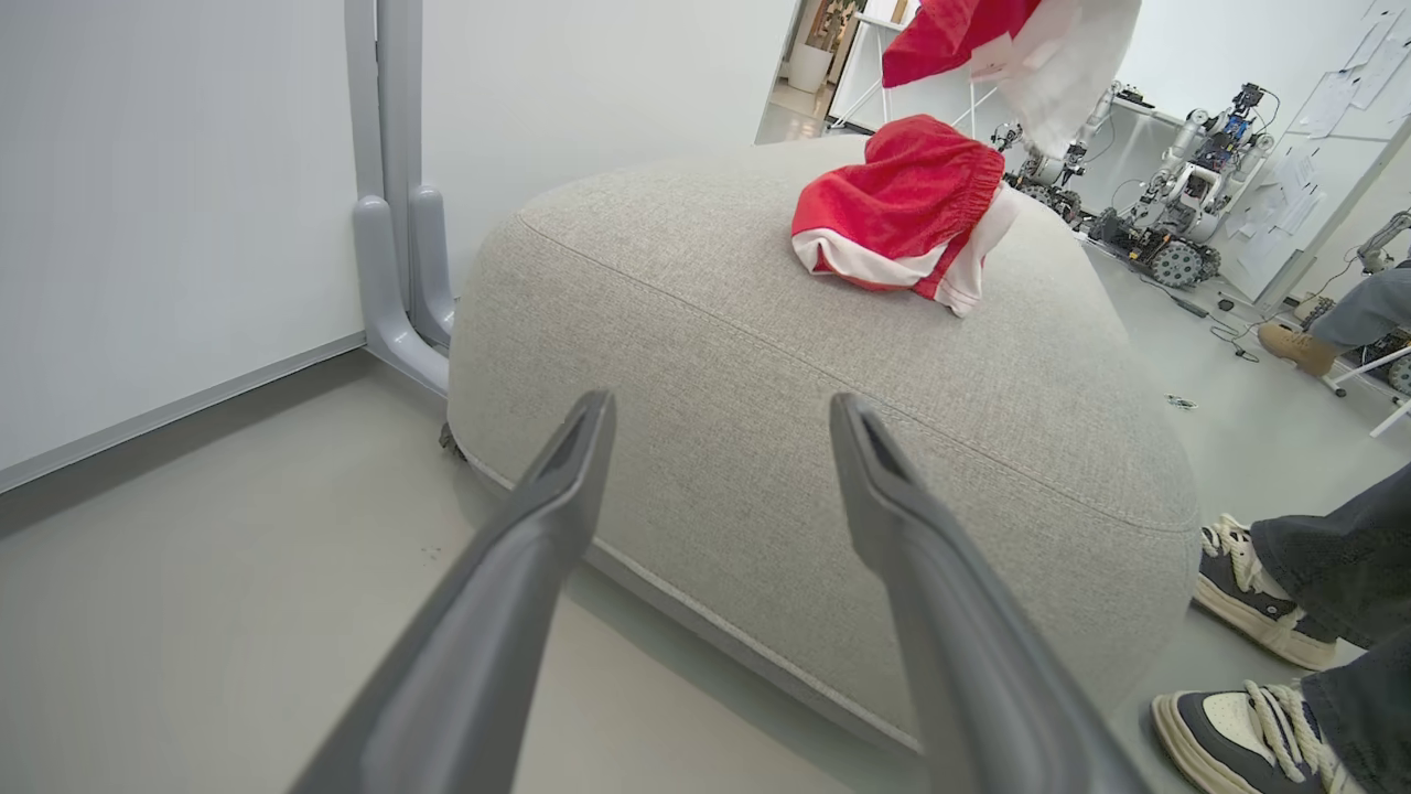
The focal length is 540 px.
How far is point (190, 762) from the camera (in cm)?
33.5
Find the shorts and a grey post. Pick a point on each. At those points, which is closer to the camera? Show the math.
Shorts: pixel (898, 210), depth ≈ 34.8 cm
Grey post: pixel (386, 222), depth ≈ 57.2 cm
Depths: 34.8 < 57.2
Closer to the camera: shorts
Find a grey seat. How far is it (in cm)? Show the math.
Location: (772, 364)
Opposite edges: (527, 203), (1183, 619)
Apparent span = √((1183 − 527)² + (619 − 203)²) = 777 px
True span ≈ 50.7 cm
Depth = focal length × true span / apparent span = 540 × 50.7 / 777 = 35.2 cm
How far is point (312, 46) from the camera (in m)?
0.45
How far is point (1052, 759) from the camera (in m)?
0.05
